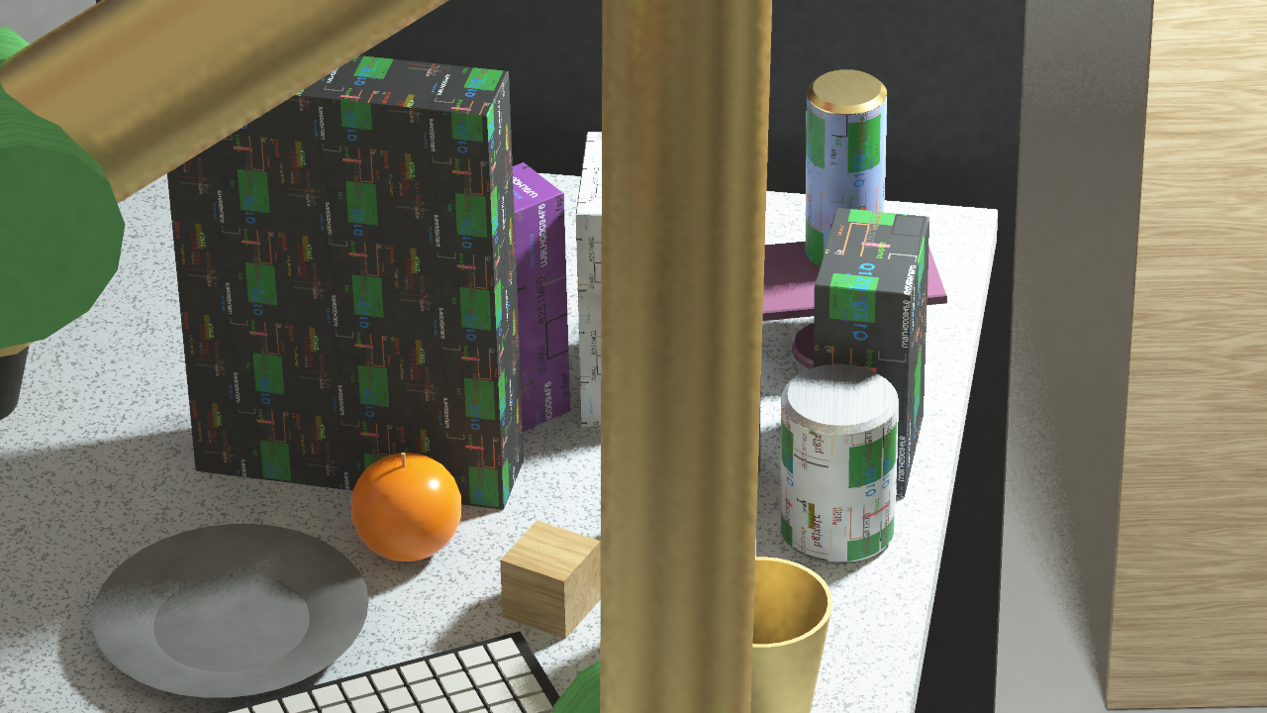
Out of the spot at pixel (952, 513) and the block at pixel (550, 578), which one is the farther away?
the spot at pixel (952, 513)
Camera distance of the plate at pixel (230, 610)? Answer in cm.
261 cm
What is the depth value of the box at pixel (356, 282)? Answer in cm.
262 cm
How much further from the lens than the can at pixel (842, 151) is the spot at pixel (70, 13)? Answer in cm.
120 cm
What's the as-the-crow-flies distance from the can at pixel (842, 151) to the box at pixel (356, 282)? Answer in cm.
35 cm
